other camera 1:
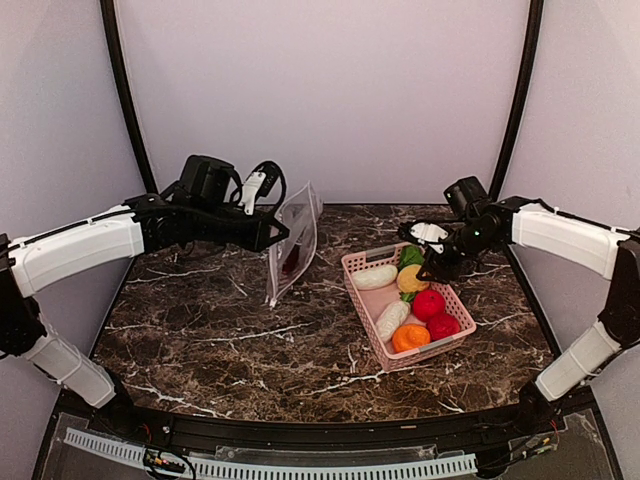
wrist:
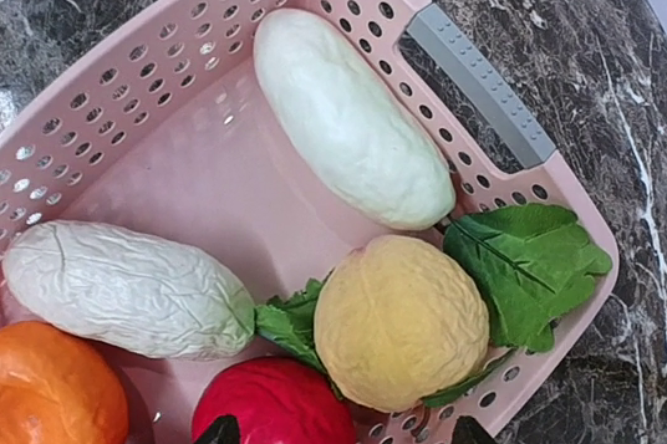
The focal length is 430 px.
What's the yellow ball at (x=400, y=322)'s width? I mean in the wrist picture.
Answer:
2.8 inches.
